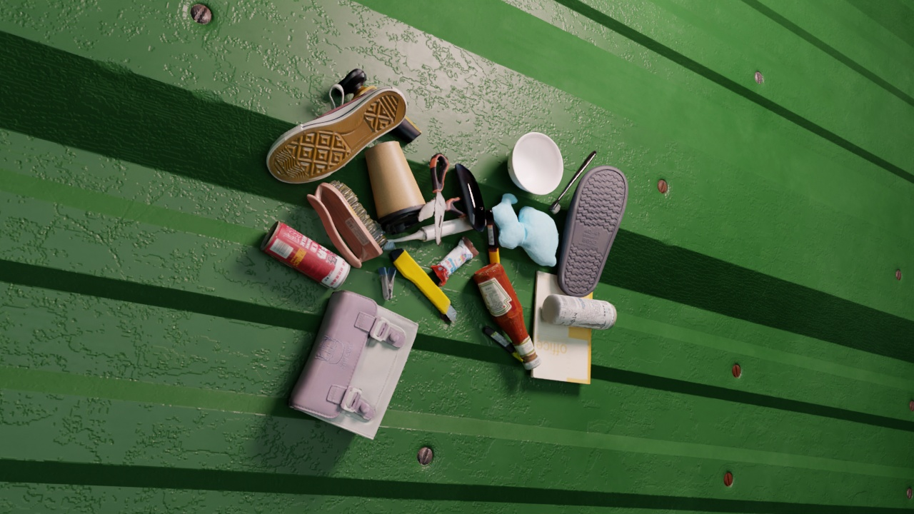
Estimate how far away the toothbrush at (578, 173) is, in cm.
133.6
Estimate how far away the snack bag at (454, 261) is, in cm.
117.4
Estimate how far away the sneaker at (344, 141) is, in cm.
104.7
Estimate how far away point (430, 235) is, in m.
1.147
